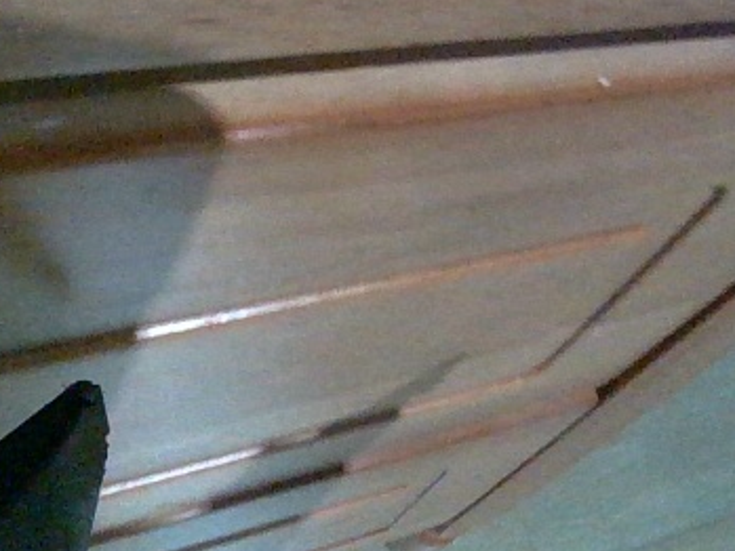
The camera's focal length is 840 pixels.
(1) how far is the spot at (418, 83) from the spot at (409, 226) in real life
No need to be exact.
Solution: 1 inch
(2) Depth of the spot at (182, 270) from the viewer? No need to be exact.
Solution: 4 inches
(3) Range to the spot at (512, 261)? No need to be exact.
Solution: 6 inches
(4) For the spot at (603, 49) and the spot at (83, 129), how much farther from the camera is the first? No need to be exact.
Solution: 1 inch
